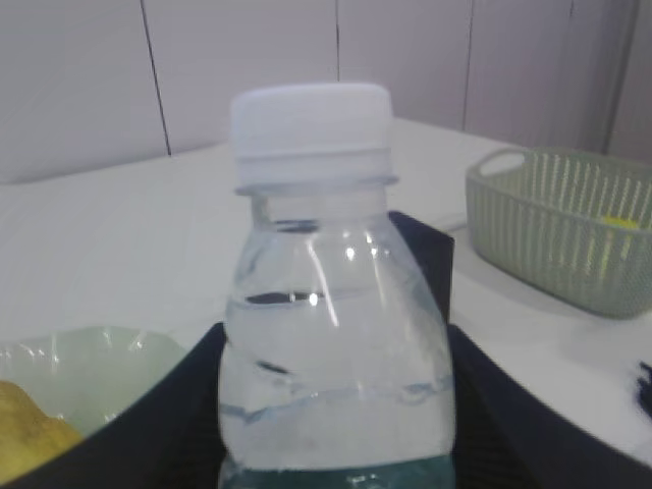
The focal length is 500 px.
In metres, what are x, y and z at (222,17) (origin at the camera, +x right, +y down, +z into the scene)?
(-0.178, -0.362, 0.869)

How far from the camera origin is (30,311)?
1.589 ft

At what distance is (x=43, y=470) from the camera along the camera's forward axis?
65 millimetres

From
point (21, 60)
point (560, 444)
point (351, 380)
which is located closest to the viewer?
point (560, 444)

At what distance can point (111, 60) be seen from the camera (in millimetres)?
805

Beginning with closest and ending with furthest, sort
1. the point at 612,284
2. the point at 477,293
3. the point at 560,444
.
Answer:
the point at 560,444
the point at 612,284
the point at 477,293

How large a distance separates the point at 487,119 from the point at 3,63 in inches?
45.91

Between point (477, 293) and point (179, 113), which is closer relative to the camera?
point (477, 293)

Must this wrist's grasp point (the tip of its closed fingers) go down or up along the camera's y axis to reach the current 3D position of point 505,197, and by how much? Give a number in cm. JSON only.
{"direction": "up", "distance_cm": 6.2}

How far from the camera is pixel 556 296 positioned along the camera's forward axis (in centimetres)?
46.7

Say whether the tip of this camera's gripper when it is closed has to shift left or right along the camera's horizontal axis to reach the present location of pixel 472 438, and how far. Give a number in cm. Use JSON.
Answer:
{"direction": "right", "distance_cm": 2.3}

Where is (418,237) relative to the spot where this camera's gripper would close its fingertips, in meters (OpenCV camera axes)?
(0.072, -0.024, 0.282)

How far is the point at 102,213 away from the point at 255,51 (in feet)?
1.382

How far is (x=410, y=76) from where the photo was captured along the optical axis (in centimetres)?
118.1

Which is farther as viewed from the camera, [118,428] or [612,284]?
[612,284]

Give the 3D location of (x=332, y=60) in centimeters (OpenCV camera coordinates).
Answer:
(1.3, -34.0, 102.0)

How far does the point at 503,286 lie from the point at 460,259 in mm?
59

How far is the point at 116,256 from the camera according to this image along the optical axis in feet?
1.889

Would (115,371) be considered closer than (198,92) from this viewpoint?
Yes

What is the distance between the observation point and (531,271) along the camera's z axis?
1.588ft

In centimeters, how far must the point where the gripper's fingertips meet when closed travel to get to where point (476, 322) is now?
33.1

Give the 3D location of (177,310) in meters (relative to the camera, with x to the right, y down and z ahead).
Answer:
(-0.138, 0.077, 0.469)

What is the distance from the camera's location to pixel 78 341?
0.357m

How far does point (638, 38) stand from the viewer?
1830mm

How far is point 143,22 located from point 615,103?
175.9 cm

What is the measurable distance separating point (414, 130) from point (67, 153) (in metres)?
0.642

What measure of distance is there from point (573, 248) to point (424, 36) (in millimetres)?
846
